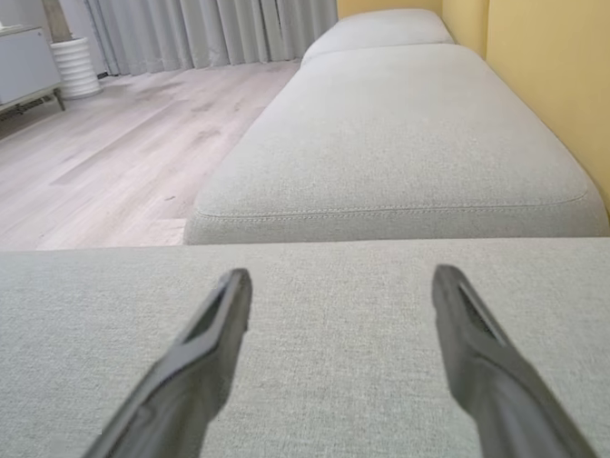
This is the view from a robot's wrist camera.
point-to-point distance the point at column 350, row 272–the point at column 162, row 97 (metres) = 2.85
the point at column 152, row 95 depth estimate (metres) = 3.01
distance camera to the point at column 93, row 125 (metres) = 2.49
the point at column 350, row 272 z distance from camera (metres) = 0.37
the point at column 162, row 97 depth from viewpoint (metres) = 2.92
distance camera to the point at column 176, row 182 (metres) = 1.64
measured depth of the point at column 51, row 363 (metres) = 0.31
